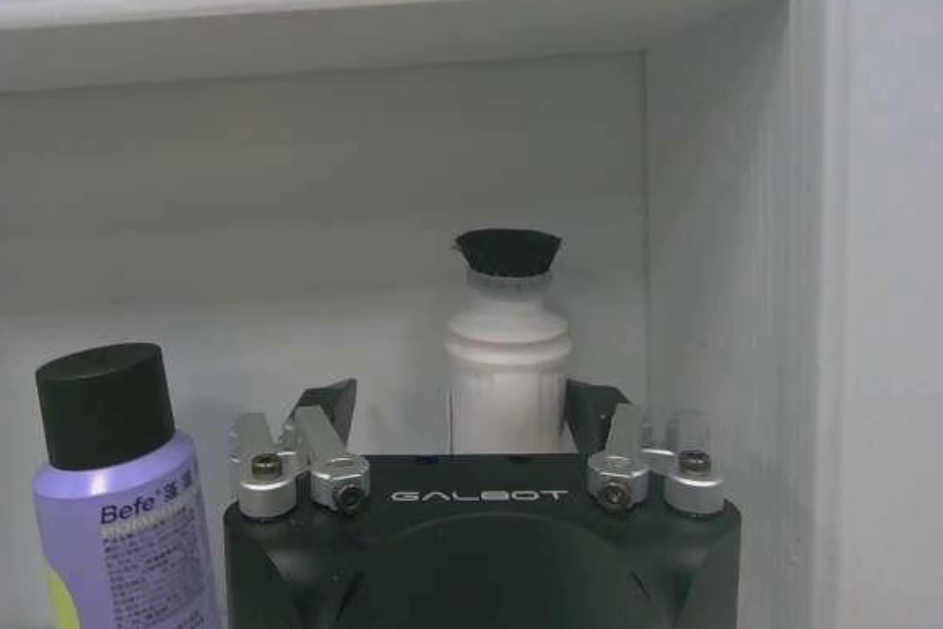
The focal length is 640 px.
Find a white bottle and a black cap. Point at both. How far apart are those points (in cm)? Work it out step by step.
White bottle: at (508, 345), depth ~ 18.4 cm
Black cap: at (106, 413), depth ~ 17.1 cm
Offset in the image plane ~ 11.2 cm
Depth offset = 18.4 - 17.1 = 1.3 cm
Total distance = sqrt(offset in the image plane**2 + depth offset**2) = sqrt(11.2**2 + 1.3**2) = 11.3 cm
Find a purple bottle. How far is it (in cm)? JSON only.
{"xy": [121, 519], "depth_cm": 16.8}
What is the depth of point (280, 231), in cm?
22.5
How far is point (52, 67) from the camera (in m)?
0.179
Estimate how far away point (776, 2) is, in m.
0.134
